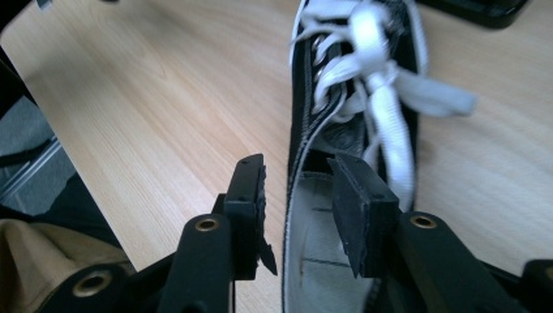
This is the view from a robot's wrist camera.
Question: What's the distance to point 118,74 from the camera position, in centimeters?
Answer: 30.3 centimeters.

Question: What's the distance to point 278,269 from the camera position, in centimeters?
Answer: 18.5 centimeters.

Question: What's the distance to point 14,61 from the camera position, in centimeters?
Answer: 37.7 centimeters.

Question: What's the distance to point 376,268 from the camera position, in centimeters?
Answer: 7.2 centimeters.

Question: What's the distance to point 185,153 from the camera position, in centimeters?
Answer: 23.9 centimeters.

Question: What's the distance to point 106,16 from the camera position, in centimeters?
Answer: 35.0 centimeters.

